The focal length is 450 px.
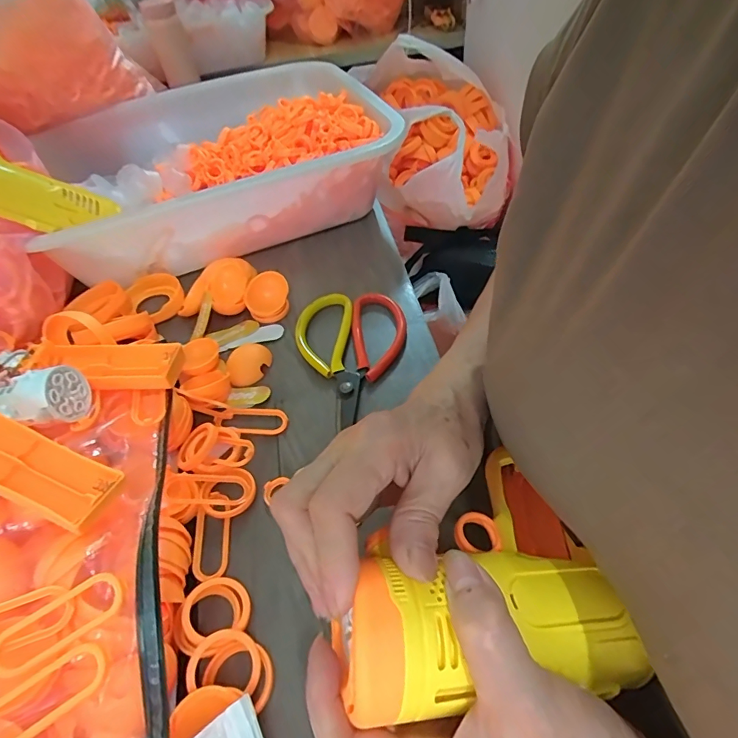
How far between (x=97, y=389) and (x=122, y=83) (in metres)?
0.46

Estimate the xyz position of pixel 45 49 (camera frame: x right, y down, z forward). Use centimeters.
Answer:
(-35.1, -34.6, 49.3)

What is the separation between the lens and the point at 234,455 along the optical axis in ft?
1.00

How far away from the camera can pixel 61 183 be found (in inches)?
15.53

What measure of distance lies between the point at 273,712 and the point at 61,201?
41.3cm

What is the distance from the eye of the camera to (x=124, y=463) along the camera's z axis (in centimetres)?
27.9

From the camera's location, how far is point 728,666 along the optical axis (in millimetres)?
122

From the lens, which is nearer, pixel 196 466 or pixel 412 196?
pixel 196 466

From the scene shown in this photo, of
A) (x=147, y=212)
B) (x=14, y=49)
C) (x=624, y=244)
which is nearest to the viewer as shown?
(x=624, y=244)

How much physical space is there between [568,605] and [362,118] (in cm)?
45.9

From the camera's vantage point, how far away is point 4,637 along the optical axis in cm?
19.3

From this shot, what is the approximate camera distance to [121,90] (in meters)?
0.56

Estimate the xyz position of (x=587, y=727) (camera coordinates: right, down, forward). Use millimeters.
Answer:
(71, 117, 148)

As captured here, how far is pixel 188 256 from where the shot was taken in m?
0.44

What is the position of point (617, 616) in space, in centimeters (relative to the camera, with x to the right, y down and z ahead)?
(10.2, 10.2, 18.7)

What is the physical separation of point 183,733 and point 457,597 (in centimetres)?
14.2

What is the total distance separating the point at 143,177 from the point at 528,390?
18.26 inches

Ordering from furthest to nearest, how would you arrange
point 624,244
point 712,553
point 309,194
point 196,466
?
point 309,194 → point 196,466 → point 624,244 → point 712,553

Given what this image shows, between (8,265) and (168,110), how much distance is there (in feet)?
0.92

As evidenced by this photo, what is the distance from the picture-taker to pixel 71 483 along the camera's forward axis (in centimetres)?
23.9

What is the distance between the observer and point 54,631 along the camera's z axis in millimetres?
198

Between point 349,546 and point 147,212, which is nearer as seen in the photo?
point 349,546

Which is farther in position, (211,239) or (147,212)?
(211,239)
